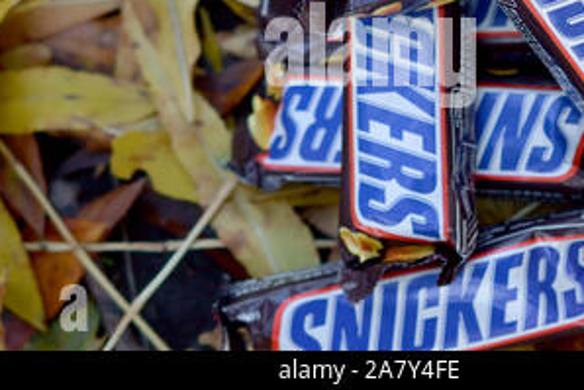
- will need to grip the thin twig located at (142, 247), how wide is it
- My estimate is 0.2 centimeters.
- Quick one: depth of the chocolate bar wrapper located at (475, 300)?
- It's about 34.4 centimeters away.
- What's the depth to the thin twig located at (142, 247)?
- I'd say 36.7 centimeters.
